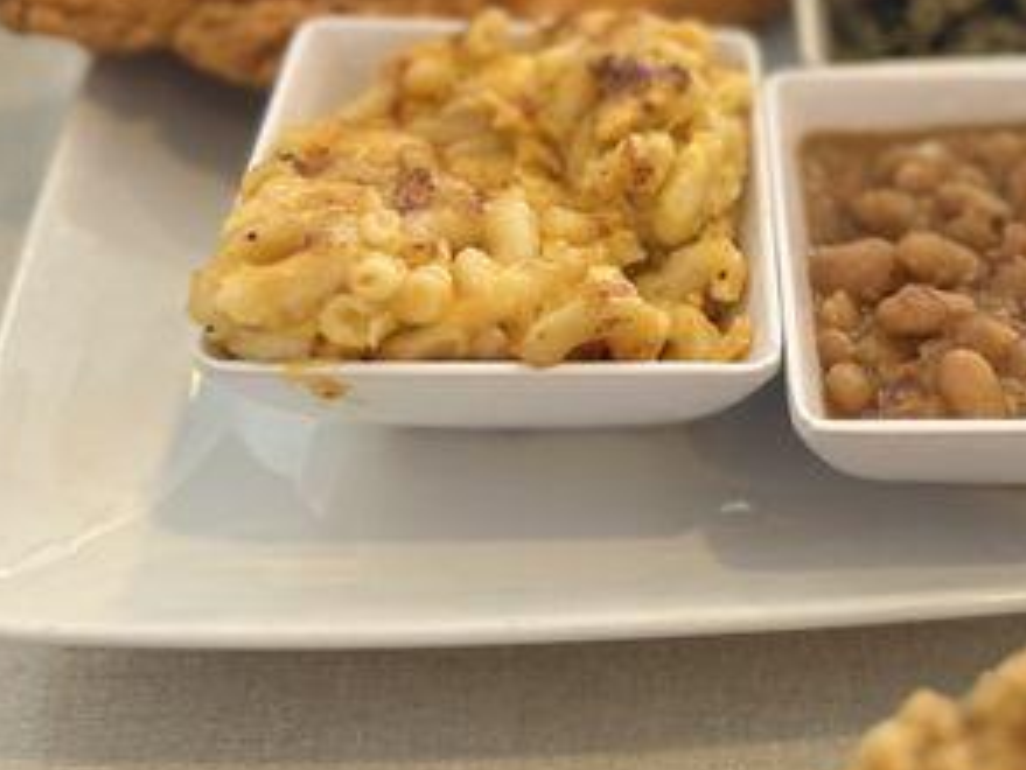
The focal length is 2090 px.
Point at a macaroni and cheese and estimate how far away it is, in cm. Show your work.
Pixel: (498, 208)
Endpoints: (197, 278), (744, 152)
Apparent span = sqrt((744 - 197)**2 + (278 - 152)**2) = 561 px
Real span ~ 10.2 cm
Depth = focal length * real span / apparent span = 2090 * 10.2 / 561 = 38.0 cm
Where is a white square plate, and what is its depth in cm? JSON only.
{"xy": [530, 509], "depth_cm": 37.7}
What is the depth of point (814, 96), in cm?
43.5
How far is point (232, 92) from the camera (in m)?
0.471
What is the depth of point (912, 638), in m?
0.368
